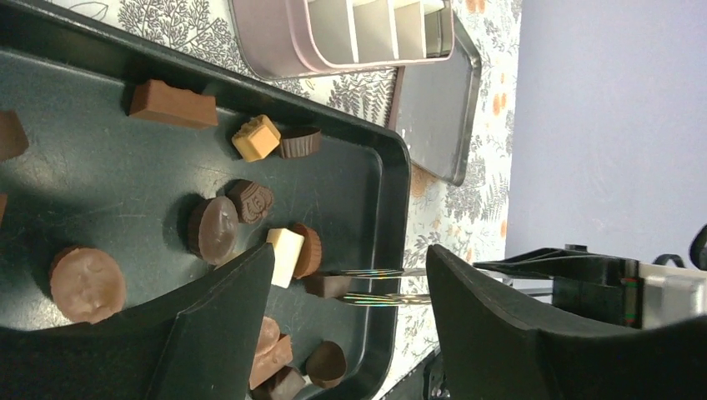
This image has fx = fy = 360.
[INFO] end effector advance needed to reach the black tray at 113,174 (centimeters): 3.6
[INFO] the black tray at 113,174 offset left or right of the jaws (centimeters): left 11.2
